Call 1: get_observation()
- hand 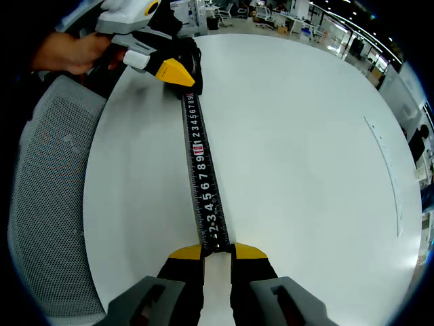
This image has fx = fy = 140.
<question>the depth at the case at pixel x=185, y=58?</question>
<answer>6in</answer>
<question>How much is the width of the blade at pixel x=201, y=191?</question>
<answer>1in</answer>
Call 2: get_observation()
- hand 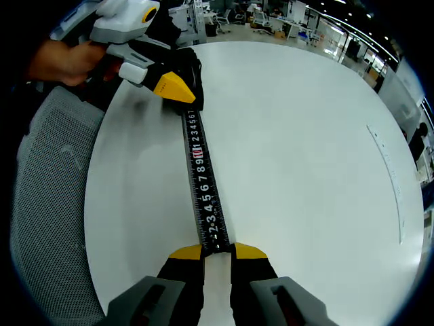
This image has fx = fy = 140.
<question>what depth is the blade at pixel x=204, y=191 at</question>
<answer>5in</answer>
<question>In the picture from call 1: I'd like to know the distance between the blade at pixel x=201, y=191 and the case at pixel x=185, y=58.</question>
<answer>7in</answer>
